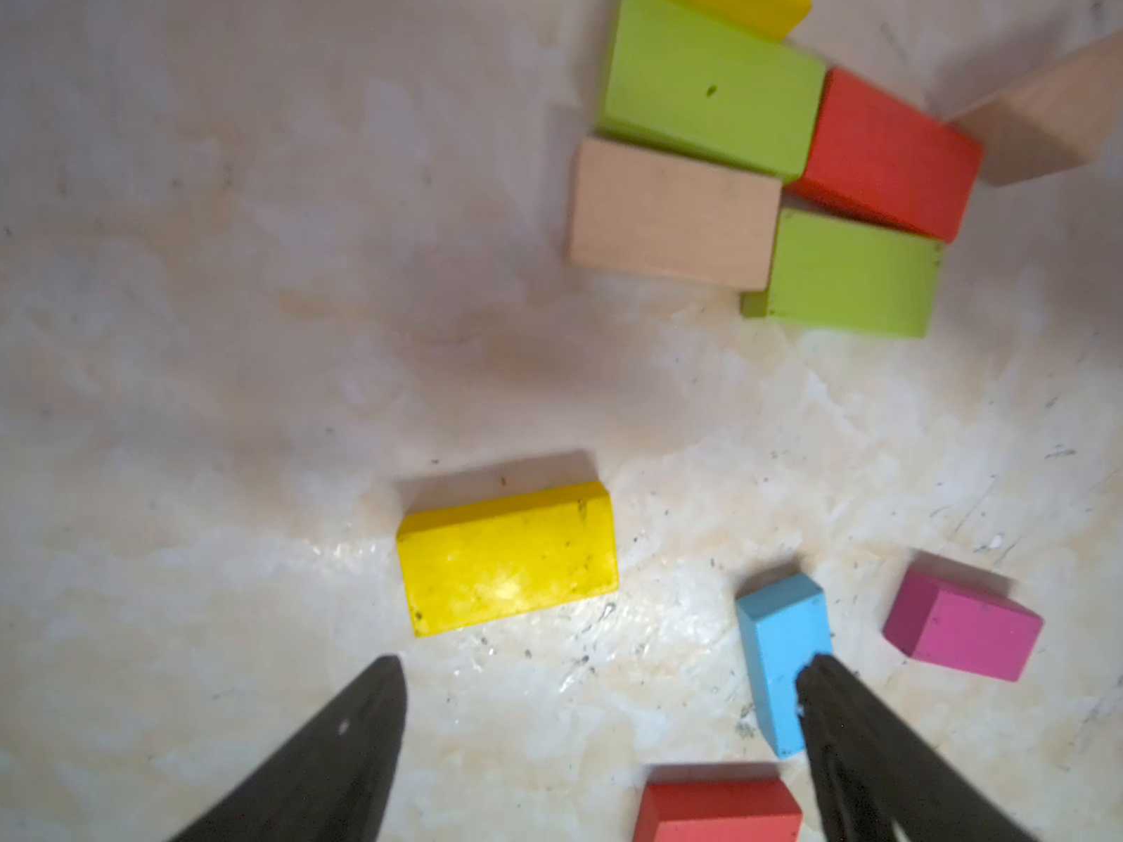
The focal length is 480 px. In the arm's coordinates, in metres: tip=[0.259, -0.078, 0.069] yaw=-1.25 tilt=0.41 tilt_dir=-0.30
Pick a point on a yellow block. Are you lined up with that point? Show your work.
Yellow block: at (512, 556)
Spot straight below the gripper: (562, 576)
Gap right in the picture ≈ -0.014 m
Gap up in the picture ≈ 0.007 m
Picture right, in the arm's axes = (cos(yaw), sin(yaw)) = (cos(-1.25), sin(-1.25)) = (0.315, -0.949)
Picture up, in the arm's axes = (-sin(yaw), cos(yaw)) = (0.949, 0.315)
Move = gap right * picture right + gap up * picture up = -0.014 * (0.315, -0.949) + 0.007 * (0.949, 0.315) = (0.002, 0.015) m
Target = tip + move = (0.259, -0.078) + (0.002, 0.015) = (0.261, -0.063) m
Distance to move = sqrt(0.002^2 + 0.015^2) = 0.015 m
Lined up (within 0.02 m)? 0.015 < 0.02, so yes
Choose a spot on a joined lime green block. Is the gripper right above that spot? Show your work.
Joined lime green block: at (714, 93)
Spot straight below the gripper: (562, 576)
Gap right in the picture ≈ 0.042 m
Gap up in the picture ≈ 0.125 m
Picture right, in the arm's axes = (cos(yaw), sin(yaw)) = (cos(-1.25), sin(-1.25)) = (0.315, -0.949)
Picture up, in the arm's axes = (-sin(yaw), cos(yaw)) = (0.949, 0.315)
Move = gap right * picture right + gap up * picture up = 0.042 * (0.315, -0.949) + 0.125 * (0.949, 0.315) = (0.132, 0.000) m
Target = tip + move = (0.259, -0.078) + (0.132, 0.000) = (0.391, -0.078) m
Distance to move = sqrt(0.132^2 + 0.000^2) = 0.132 m
Lined up (within 0.02 m)? 0.132 >= 0.02, so no
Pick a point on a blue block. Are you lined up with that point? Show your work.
Blue block: at (784, 615)
Spot straight below the gripper: (562, 576)
Gap right in the picture ≈ 0.077 m
Gap up in the picture ≈ -0.024 m
Picture right, in the arm's axes = (cos(yaw), sin(yaw)) = (cos(-1.25), sin(-1.25)) = (0.315, -0.949)
Picture up, in the arm's axes = (-sin(yaw), cos(yaw)) = (0.949, 0.315)
Move = gap right * picture right + gap up * picture up = 0.077 * (0.315, -0.949) + (-0.024) * (0.949, 0.315) = (0.001, -0.081) m
Target = tip + move = (0.259, -0.078) + (0.001, -0.081) = (0.260, -0.159) m
Distance to move = sqrt(0.001^2 + (-0.081)^2) = 0.081 m
Lined up (within 0.02 m)? 0.081 >= 0.02, so no
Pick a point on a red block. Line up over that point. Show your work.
Red block: at (892, 169)
Spot straight below the gripper: (562, 576)
Gap right in the picture ≈ 0.101 m
Gap up in the picture ≈ 0.112 m
Picture right, in the arm's axes = (cos(yaw), sin(yaw)) = (cos(-1.25), sin(-1.25)) = (0.315, -0.949)
Picture up, in the arm's axes = (-sin(yaw), cos(yaw)) = (0.949, 0.315)
Move = gap right * picture right + gap up * picture up = 0.101 * (0.315, -0.949) + 0.112 * (0.949, 0.315) = (0.138, -0.061) m
Target = tip + move = (0.259, -0.078) + (0.138, -0.061) = (0.397, -0.139) m
Distance to move = sqrt(0.138^2 + (-0.061)^2) = 0.151 m
Already lined up (within 0.02 m)? 0.151 >= 0.02, so no
